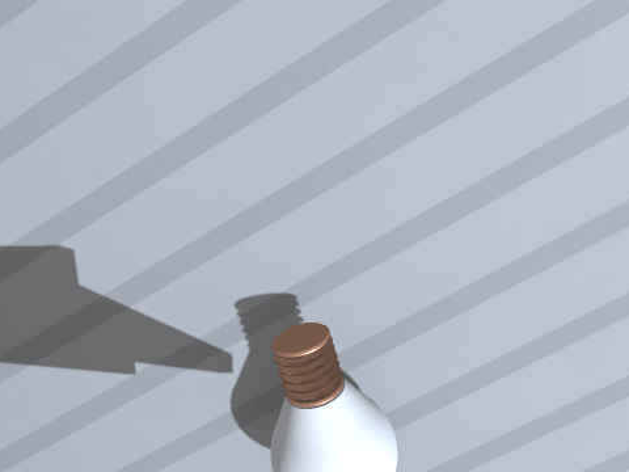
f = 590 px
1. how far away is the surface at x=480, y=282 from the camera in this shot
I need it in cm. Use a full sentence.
The camera is separated from the surface at x=480, y=282 by 14 cm.
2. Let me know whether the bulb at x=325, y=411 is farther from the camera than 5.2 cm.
Yes
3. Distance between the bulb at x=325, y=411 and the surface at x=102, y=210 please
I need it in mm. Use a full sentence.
The segment joining the bulb at x=325, y=411 and the surface at x=102, y=210 has a length of 68 mm.
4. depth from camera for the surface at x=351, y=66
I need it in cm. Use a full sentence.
The range from the camera to the surface at x=351, y=66 is 13 cm.
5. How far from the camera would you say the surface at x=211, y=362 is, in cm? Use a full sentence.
The camera is separated from the surface at x=211, y=362 by 15 cm.
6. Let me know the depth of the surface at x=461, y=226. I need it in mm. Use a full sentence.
The surface at x=461, y=226 is at a depth of 139 mm.
